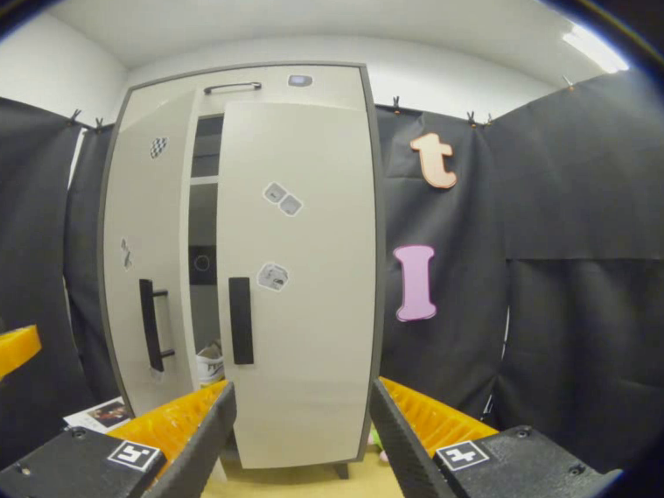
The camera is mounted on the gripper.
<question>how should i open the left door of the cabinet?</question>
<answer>grip its black handle and pull gently</answer>
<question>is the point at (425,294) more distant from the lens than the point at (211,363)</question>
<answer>Yes.</answer>
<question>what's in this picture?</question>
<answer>a pale two-door cabinet with one door ajar stands in front of black curtains with two big letters on them, and the gripper's orange fingers show at the bottom.</answer>
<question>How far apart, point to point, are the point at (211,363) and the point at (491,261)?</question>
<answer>44.8in.</answer>
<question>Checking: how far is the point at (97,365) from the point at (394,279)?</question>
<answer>54.4in.</answer>
